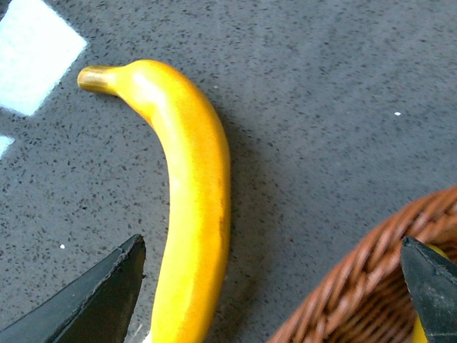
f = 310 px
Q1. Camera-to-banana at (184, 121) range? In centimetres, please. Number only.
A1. 16.4

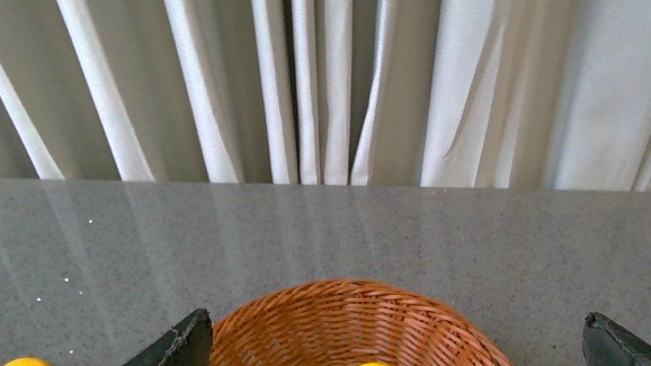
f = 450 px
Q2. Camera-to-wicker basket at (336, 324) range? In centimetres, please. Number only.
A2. 36.5

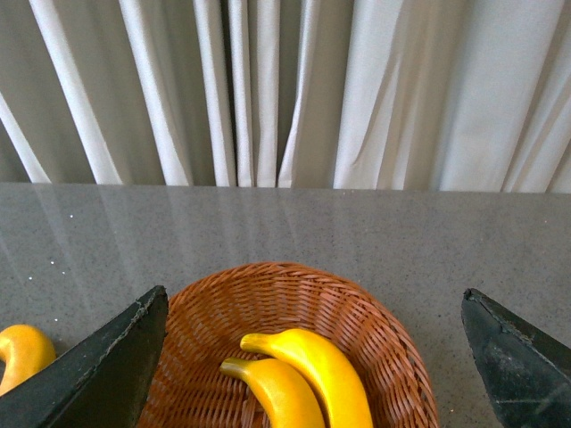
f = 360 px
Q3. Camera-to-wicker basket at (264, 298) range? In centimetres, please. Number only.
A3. 36.4

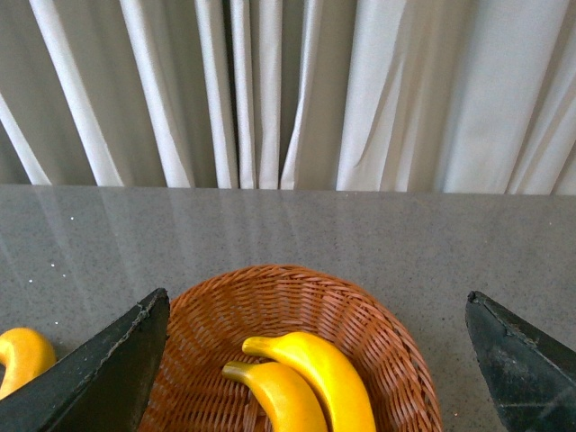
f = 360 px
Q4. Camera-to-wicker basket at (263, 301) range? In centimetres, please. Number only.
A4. 36.4

